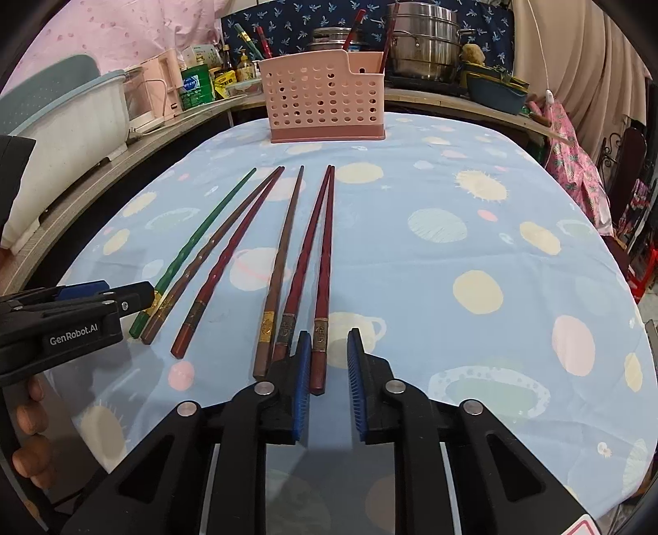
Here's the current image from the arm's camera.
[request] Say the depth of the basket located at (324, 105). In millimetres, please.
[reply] It's about 310 millimetres away.
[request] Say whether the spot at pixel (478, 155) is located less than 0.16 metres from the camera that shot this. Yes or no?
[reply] No
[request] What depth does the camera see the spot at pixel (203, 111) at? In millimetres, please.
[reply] Close to 445 millimetres.
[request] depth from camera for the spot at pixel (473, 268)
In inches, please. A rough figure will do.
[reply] Approximately 6 inches.
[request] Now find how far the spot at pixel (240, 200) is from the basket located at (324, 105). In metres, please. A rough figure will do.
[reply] approx 0.20 metres
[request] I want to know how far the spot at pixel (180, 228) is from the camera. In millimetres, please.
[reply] Looks like 221 millimetres.
